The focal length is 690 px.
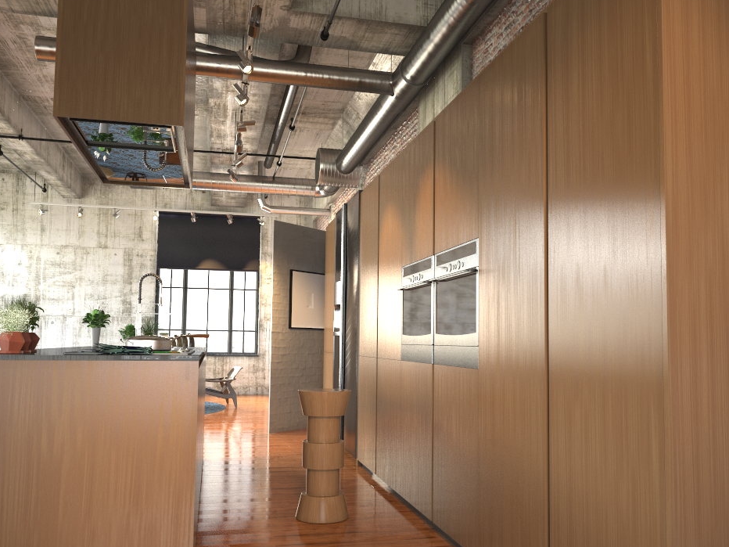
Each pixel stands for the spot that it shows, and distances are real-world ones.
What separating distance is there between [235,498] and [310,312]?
5.14m

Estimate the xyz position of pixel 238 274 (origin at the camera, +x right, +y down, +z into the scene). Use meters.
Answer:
(-3.17, 0.02, 17.51)

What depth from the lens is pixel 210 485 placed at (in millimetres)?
6395

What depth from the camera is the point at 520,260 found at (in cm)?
361

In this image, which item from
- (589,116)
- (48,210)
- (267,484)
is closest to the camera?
(589,116)

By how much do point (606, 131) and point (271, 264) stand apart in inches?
595

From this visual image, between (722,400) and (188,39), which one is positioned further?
(188,39)

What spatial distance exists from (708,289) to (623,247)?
1.18ft

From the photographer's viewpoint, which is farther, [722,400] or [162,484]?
[162,484]

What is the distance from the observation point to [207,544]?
179 inches

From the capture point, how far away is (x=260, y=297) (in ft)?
57.3

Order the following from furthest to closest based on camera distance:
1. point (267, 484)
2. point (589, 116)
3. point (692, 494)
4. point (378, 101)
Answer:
point (378, 101), point (267, 484), point (589, 116), point (692, 494)

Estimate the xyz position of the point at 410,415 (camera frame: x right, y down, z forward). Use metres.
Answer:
(0.37, 1.13, 5.52)

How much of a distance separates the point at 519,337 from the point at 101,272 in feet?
49.0

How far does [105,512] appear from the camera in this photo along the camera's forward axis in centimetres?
351

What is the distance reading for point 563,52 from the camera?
3.25 metres

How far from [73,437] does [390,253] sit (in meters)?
3.44

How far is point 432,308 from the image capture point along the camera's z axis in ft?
16.6

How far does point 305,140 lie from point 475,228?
9906mm

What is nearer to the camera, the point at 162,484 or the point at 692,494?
the point at 692,494

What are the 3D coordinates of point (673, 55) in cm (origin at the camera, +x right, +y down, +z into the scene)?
(112, -79, 252)

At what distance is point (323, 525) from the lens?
5032 millimetres

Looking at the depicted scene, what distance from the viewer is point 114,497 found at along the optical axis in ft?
11.6
